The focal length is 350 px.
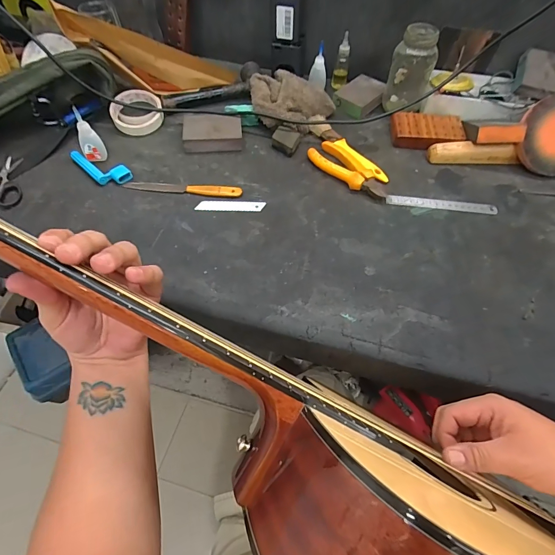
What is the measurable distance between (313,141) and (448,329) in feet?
1.258

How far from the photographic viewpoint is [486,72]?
63.6 cm

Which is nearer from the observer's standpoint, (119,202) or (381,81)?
(119,202)

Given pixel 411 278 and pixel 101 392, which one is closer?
pixel 101 392

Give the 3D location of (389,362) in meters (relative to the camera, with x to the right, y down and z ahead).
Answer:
(0.132, 0.101, 0.411)

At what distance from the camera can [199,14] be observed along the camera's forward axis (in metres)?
0.708

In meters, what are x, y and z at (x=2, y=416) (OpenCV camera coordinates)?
(-0.859, 0.435, 1.088)

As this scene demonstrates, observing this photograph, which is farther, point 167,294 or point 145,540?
point 167,294

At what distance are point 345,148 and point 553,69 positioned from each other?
0.378 m

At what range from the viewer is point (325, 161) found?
0.568 meters

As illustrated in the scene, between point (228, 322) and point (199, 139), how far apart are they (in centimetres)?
32.6

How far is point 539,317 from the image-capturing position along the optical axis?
0.434 meters

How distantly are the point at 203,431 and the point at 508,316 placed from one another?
3.074ft

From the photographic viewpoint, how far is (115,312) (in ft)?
0.854

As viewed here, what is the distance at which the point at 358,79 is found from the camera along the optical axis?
2.269 feet

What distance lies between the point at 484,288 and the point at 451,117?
0.346m

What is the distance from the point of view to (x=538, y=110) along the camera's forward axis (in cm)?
54.5

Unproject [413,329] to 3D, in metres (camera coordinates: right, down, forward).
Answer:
(0.166, 0.063, 0.423)

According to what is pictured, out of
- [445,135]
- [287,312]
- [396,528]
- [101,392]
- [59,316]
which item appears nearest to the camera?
[396,528]

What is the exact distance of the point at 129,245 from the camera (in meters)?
0.298

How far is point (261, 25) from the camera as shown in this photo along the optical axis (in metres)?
0.666

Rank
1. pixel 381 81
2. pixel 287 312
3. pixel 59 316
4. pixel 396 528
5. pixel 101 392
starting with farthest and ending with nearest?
pixel 381 81
pixel 287 312
pixel 101 392
pixel 59 316
pixel 396 528

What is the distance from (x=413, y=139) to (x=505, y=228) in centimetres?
21.4
